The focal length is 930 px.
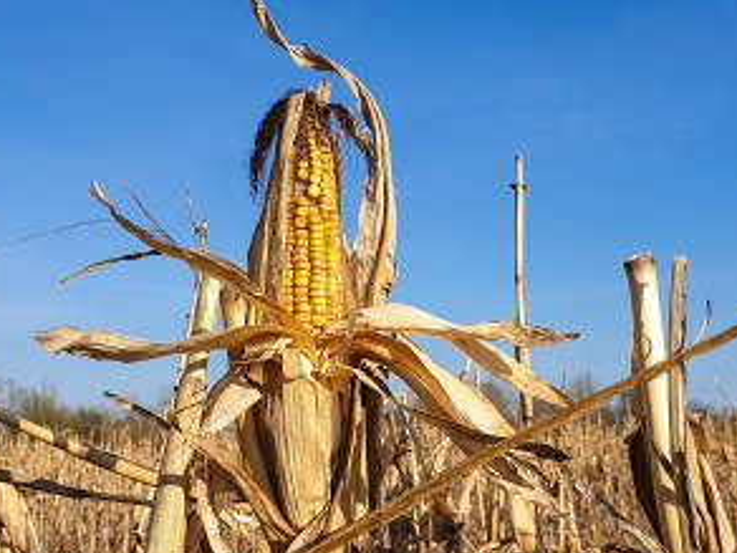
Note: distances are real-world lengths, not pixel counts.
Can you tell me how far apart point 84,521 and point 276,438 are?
10.7 m

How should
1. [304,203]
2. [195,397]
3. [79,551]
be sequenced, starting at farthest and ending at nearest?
[79,551] → [304,203] → [195,397]

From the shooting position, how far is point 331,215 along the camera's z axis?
6.10 feet

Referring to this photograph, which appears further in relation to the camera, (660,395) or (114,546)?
(114,546)

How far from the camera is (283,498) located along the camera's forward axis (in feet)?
5.06

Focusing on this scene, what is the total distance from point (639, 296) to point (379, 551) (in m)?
0.71

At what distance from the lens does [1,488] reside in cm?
179

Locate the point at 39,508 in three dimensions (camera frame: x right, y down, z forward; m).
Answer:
(-4.00, 2.82, 11.03)

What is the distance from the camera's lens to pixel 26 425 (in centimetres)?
128

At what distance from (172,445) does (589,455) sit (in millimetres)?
11410

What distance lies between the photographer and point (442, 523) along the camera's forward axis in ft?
6.57

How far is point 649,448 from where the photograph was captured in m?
1.30

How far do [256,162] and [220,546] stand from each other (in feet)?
2.89

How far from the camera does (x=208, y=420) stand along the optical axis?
1.50 m

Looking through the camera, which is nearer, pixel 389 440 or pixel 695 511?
pixel 695 511

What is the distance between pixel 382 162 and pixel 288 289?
35 centimetres

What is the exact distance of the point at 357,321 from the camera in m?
1.58

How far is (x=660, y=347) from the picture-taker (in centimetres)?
129

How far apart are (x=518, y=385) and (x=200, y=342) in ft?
1.89

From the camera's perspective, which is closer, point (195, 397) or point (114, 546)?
point (195, 397)

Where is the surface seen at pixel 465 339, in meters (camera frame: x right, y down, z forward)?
(0.18, 0.12, 1.70)

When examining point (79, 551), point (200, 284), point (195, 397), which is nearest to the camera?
point (195, 397)

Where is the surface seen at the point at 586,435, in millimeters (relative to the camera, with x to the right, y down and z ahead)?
(3266, 2388, 13956)
